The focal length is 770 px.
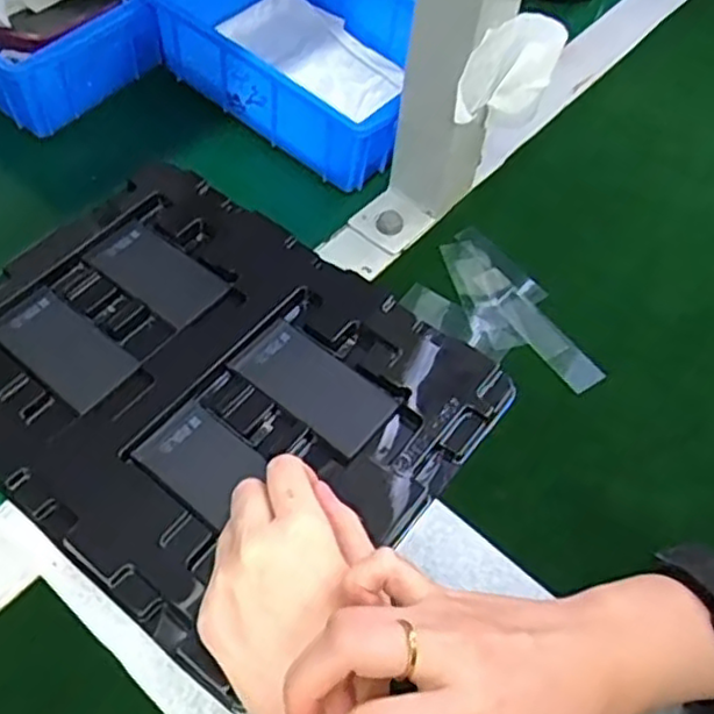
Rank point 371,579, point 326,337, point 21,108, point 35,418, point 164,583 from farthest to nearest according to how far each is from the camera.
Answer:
point 21,108 > point 326,337 > point 35,418 > point 164,583 > point 371,579

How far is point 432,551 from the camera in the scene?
0.382 m

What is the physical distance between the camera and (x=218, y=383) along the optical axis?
16.38 inches

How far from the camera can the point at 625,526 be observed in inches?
15.89

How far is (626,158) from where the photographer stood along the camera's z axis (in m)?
0.575

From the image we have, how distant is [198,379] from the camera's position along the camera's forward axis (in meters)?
0.417

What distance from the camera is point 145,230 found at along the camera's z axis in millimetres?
475

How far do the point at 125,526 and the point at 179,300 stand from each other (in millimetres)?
142

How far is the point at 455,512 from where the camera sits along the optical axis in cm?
39.3

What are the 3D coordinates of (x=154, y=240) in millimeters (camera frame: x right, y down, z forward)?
(-127, -73, 471)

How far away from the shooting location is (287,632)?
30.4 centimetres

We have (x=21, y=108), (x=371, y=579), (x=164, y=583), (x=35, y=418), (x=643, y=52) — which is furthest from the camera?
(x=643, y=52)

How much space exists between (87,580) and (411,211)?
0.300 m

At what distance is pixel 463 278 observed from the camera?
0.491 m

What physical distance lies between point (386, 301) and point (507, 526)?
14.2 centimetres

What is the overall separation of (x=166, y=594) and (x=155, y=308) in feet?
0.551

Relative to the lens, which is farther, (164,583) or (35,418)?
(35,418)

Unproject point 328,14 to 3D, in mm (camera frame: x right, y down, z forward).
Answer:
(-23, -266, 597)

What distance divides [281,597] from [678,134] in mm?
488

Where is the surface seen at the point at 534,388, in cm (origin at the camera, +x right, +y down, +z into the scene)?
(9.9, 1.8, 44.4)

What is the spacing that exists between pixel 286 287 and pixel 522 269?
0.492 feet

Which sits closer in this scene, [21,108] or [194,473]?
[194,473]

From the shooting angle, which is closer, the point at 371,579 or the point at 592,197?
the point at 371,579
